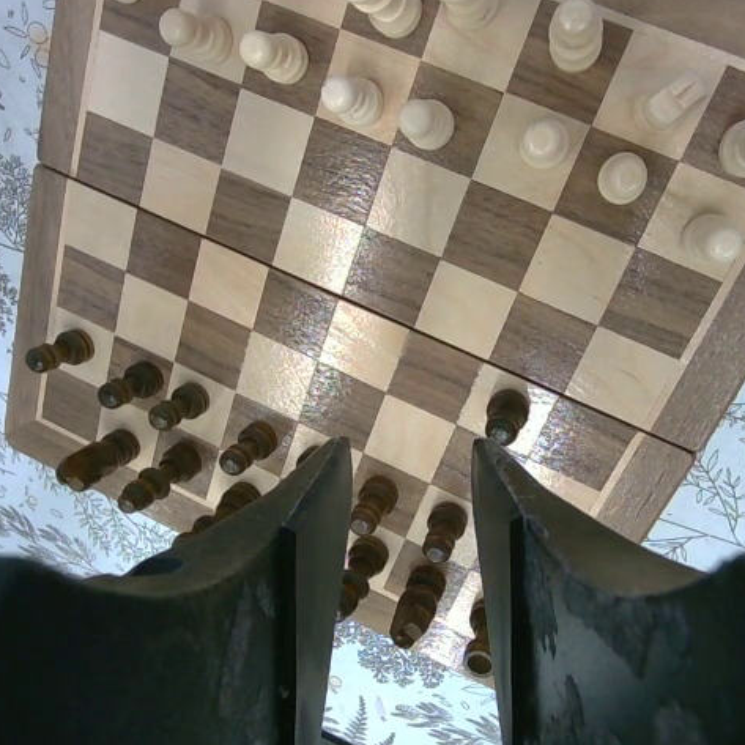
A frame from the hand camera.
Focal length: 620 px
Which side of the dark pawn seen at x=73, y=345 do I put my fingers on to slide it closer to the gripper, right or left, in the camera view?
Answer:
Left.
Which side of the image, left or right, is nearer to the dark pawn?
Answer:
Left.
